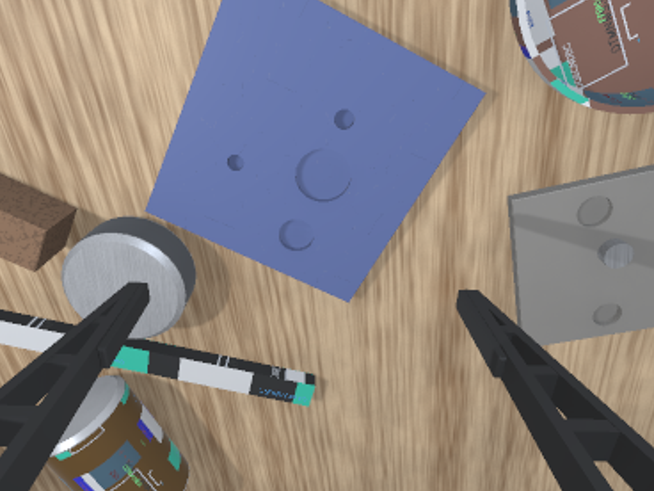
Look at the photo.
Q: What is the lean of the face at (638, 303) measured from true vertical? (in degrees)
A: around 90°
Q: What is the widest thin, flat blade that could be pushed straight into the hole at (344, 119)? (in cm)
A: around 1.2 centimetres
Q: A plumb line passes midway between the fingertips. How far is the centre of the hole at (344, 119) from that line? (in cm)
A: around 2.6 centimetres
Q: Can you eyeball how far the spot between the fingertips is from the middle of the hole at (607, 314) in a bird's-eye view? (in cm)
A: around 24.0 centimetres
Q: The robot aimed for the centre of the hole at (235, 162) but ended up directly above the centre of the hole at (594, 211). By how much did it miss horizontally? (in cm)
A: around 23.2 centimetres
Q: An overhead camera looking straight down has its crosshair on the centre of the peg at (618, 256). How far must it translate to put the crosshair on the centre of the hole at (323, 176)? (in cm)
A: around 20.0 centimetres
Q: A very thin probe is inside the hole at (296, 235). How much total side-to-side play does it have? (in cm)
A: around 2.4 centimetres
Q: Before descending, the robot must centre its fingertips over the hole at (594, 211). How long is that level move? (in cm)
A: around 18.3 centimetres
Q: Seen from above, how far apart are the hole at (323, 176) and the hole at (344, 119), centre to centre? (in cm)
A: around 3.7 centimetres
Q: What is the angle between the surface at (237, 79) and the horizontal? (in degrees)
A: around 0°
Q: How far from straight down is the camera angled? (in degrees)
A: around 27°
